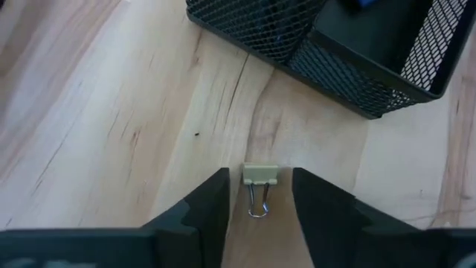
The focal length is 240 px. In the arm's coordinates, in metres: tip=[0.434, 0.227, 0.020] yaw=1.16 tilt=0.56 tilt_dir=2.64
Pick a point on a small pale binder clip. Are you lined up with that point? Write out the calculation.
Small pale binder clip: at (259, 179)
Spot straight below the gripper: (262, 178)
Error right in the picture ≈ -0.001 m
Error up in the picture ≈ 0.000 m
Picture right, in the arm's axes = (cos(yaw), sin(yaw)) = (cos(1.16), sin(1.16)) = (0.399, 0.917)
Picture up, in the arm's axes = (-sin(yaw), cos(yaw)) = (-0.917, 0.399)
Move = error right * picture right + error up * picture up = -0.001 * (0.399, 0.917) + 0.000 * (-0.917, 0.399) = (0.000, -0.001) m
Target = tip + move = (0.434, 0.227) + (0.000, -0.001) = (0.434, 0.226) m
Length of the move = sqrt(0.000^2 + (-0.001)^2) = 0.001 m
Lined up (within 0.02 m)? 0.001 < 0.02, so yes
